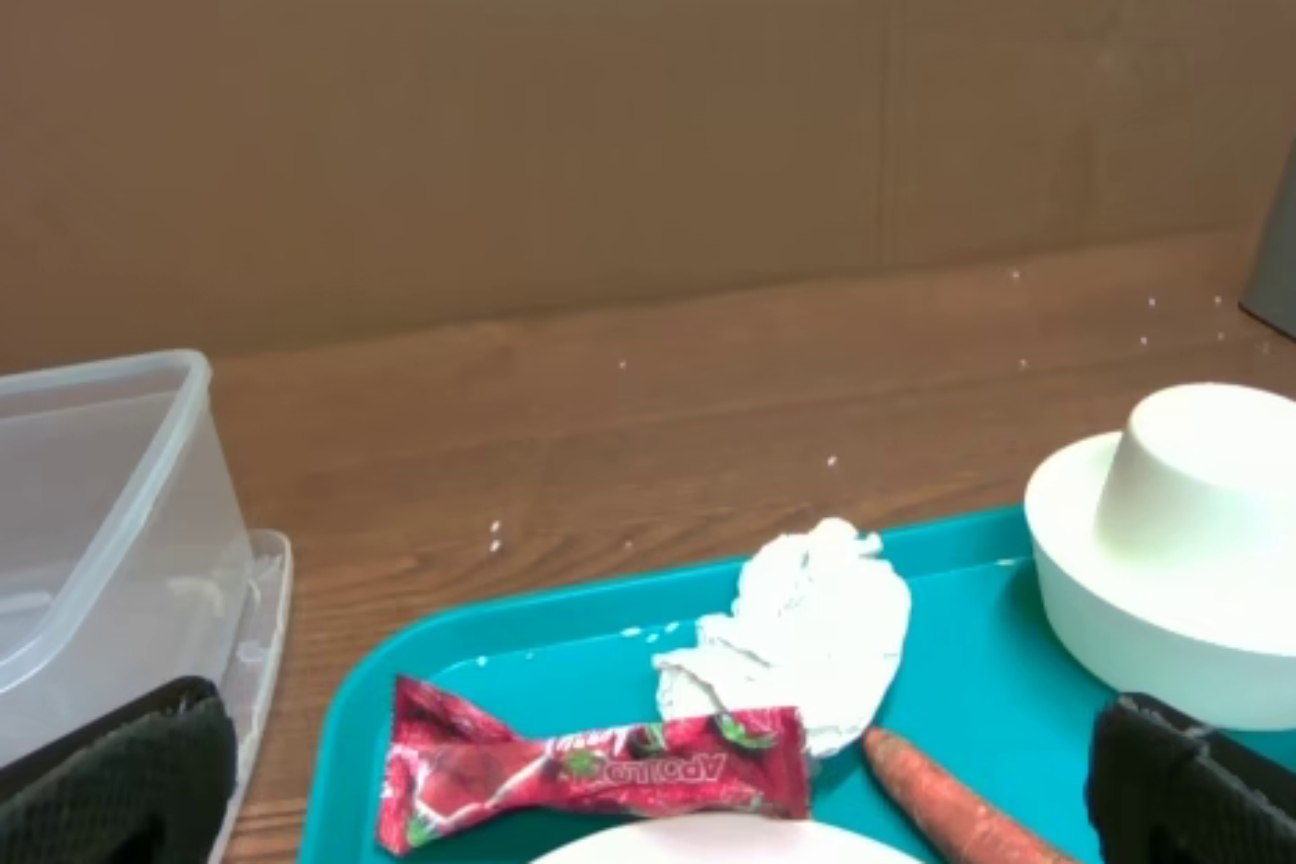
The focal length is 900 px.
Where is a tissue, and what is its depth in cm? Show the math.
Location: (801, 652)
Edge pixels: (737, 596), (868, 723)
Apparent span = √((868 - 737)² + (723 - 596)²) = 182 px
Real span ≈ 6.0 cm
Distance from the camera = focal length × real span / apparent span = 900 × 6.0 / 182 = 29.7 cm
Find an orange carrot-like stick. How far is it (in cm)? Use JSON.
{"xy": [990, 854], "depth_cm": 24.0}
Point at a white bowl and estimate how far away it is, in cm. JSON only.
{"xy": [1244, 577], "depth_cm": 26.0}
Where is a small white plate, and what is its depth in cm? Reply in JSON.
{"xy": [702, 859], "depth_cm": 24.6}
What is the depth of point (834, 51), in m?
0.55
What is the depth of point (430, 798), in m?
0.27
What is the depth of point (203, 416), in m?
0.33
